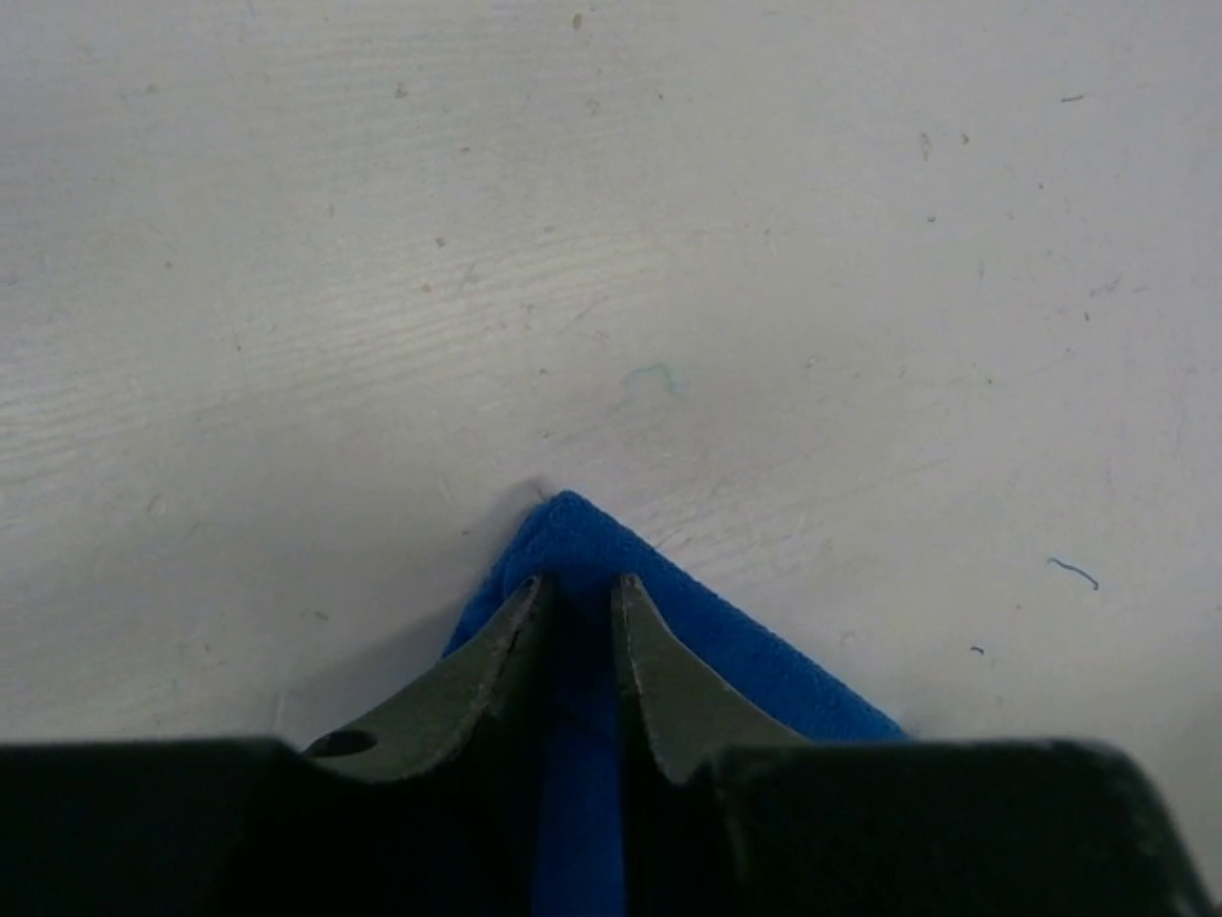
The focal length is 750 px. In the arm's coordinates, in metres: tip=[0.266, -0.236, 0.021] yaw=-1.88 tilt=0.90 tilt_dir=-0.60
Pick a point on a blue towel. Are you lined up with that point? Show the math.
Blue towel: at (569, 539)
Where the gripper would land if lowered straight down: (572, 583)
Offset right in the image ≈ -0.001 m
Offset up in the image ≈ 0.009 m
Image right, in the arm's axes = (cos(yaw), sin(yaw)) = (cos(-1.88), sin(-1.88)) = (-0.304, -0.953)
Image up, in the arm's axes = (-sin(yaw), cos(yaw)) = (0.953, -0.304)
Move = offset right × image right + offset up × image up = -0.001 × (-0.304, -0.953) + 0.009 × (0.953, -0.304) = (0.009, -0.002) m
Goal = tip + move = (0.266, -0.236) + (0.009, -0.002) = (0.275, -0.238) m
Length of the move = √(0.009² + (-0.002)²) = 0.009 m
Lined up (within 0.02 m)? 0.009 < 0.02, so yes
